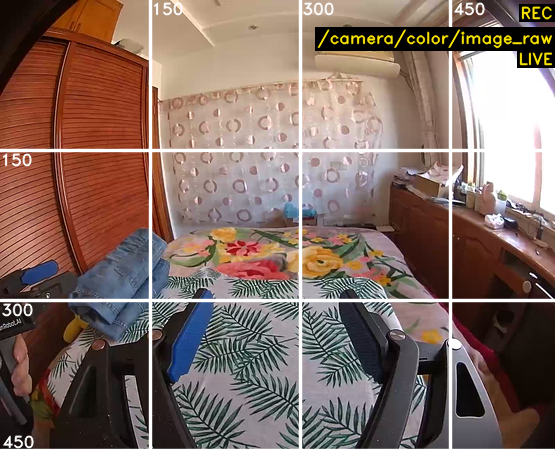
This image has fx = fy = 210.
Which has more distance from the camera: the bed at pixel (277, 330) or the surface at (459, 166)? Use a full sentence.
Of the surface at (459, 166) and the bed at pixel (277, 330), the more remote from the camera is the surface at (459, 166).
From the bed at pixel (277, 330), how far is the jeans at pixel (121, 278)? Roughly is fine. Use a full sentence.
As the crow flies, the bed at pixel (277, 330) to the jeans at pixel (121, 278) is 0.3m.
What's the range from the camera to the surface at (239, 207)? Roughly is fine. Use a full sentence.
The scene depth at the surface at (239, 207) is 2.1m.
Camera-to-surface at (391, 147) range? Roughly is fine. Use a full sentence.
From where the picture was taken, the surface at (391, 147) is about 1.8m away.
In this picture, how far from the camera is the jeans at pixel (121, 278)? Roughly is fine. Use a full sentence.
The distance from the camera to the jeans at pixel (121, 278) is 0.3m.
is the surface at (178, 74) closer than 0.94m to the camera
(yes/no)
no
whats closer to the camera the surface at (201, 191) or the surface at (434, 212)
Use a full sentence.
In the depth comparison of the surface at (201, 191) and the surface at (434, 212), the closer one is the surface at (434, 212).
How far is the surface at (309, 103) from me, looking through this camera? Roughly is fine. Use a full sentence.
From the viewpoint of this photo, the surface at (309, 103) is 1.7m away.
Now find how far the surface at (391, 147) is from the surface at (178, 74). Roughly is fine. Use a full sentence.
From the surface at (178, 74) to the surface at (391, 147) it is 2.3m.
